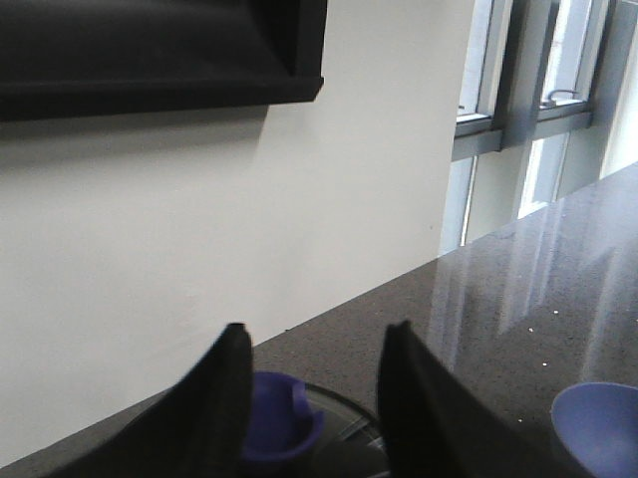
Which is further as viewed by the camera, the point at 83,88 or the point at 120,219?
the point at 120,219

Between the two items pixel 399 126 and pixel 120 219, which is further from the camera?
pixel 399 126

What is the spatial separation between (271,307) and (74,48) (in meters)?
0.361

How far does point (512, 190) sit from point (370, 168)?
1.141 meters

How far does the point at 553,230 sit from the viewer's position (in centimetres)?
100.4

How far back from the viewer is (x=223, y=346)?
0.095 m

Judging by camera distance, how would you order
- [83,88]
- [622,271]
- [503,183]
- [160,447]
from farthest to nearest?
[503,183], [622,271], [83,88], [160,447]

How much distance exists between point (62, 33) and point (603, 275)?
2.760ft

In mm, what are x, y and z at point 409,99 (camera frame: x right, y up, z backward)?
(120, 162, -662)

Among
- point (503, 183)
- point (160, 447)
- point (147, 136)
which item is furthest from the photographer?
point (503, 183)

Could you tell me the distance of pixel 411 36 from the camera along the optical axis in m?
0.622

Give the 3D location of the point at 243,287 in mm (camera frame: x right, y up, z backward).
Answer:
(-85, -76, -550)

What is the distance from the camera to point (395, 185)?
70.3cm

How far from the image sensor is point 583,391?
442mm

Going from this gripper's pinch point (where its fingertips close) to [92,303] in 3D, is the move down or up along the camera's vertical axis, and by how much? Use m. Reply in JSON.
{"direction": "down", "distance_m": 0.040}

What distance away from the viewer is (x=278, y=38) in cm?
42.4

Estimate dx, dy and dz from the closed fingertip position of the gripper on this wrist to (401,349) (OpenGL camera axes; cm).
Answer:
(1.6, 0.7, 1.9)

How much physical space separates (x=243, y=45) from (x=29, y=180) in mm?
198

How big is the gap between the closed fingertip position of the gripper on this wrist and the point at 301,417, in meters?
0.217

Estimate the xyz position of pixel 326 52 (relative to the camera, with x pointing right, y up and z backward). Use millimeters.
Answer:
(7, 180, -532)

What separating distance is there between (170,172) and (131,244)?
0.238ft

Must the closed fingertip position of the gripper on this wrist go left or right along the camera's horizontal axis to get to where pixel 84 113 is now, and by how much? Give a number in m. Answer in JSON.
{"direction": "left", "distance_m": 0.153}

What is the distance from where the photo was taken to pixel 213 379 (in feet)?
0.274

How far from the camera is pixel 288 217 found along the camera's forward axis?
1.864ft

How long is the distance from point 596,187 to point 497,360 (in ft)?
2.951

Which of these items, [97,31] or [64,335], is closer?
[97,31]

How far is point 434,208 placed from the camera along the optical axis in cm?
80.1
